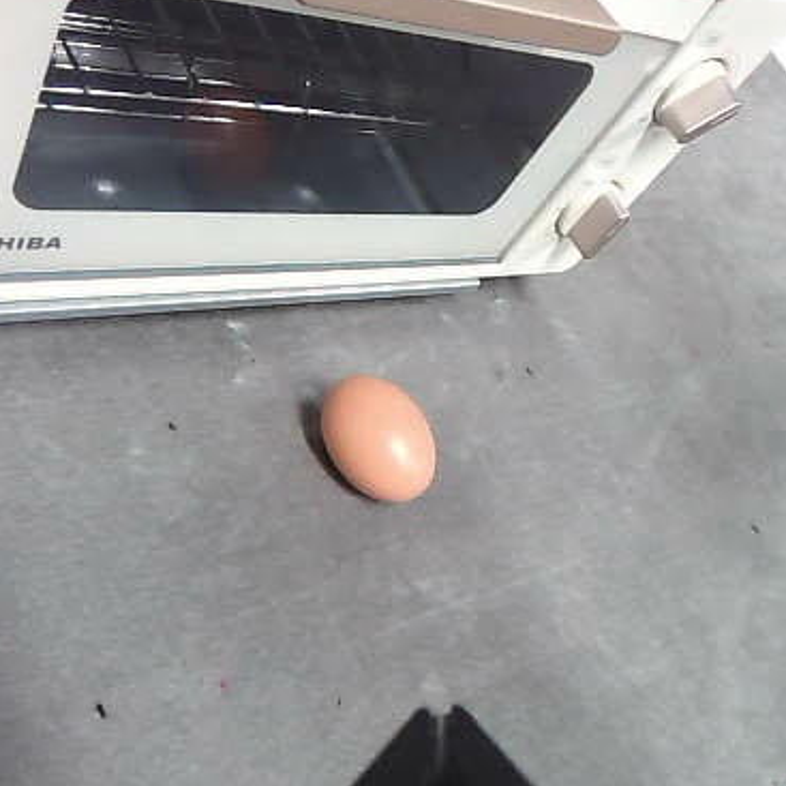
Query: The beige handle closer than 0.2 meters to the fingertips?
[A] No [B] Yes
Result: A
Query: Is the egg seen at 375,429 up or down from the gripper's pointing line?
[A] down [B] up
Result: A
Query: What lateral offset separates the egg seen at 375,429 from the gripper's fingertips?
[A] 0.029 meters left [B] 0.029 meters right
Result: A
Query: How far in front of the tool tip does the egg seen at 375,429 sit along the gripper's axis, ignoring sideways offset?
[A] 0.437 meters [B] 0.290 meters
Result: B
